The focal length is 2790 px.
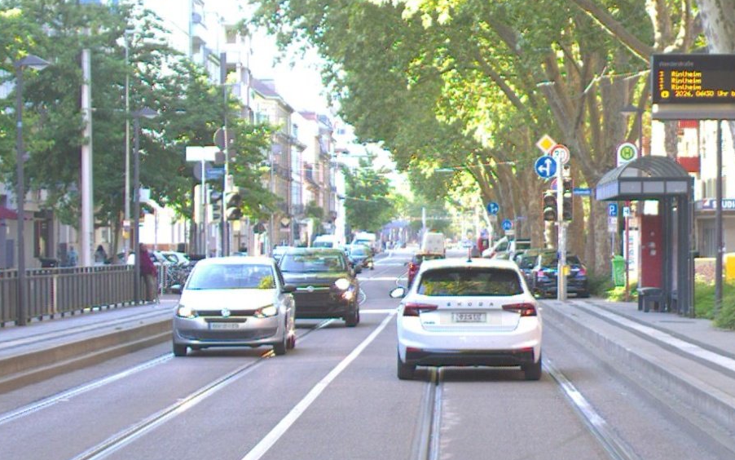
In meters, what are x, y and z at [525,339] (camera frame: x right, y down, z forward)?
(1.80, 1.24, 31.82)

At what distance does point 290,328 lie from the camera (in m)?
41.3

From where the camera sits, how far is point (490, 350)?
31810 mm

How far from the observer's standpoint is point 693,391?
2649cm

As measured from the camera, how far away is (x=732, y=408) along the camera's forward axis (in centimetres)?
2277

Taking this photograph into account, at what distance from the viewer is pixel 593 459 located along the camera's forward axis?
66.9 ft

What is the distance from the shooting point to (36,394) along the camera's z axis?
2931 cm

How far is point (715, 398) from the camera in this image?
24.3 m

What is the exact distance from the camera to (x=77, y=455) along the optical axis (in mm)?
20882

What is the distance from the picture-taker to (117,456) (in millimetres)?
21001
